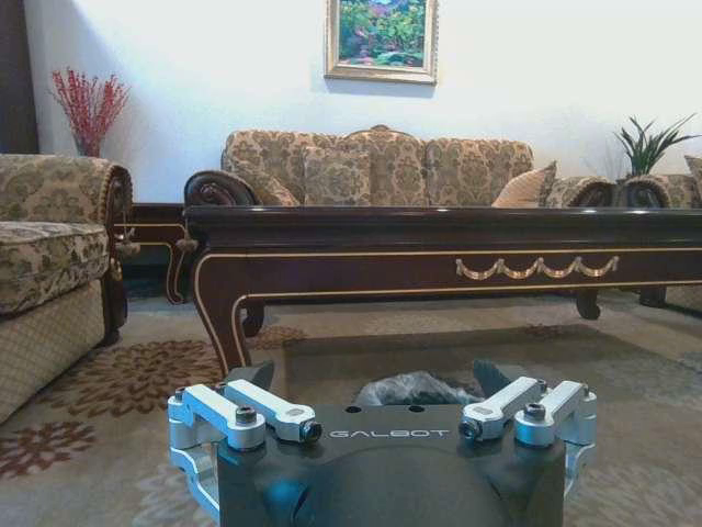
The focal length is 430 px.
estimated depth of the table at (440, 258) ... 3.5 feet.
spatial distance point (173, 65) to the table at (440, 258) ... 8.4 feet.
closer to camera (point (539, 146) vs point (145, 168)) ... Point (145, 168).
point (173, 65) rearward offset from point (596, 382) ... 4.9 feet.
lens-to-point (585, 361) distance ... 4.8 feet.
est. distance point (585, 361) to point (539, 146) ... 7.6 feet.
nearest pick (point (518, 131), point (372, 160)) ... Point (372, 160).
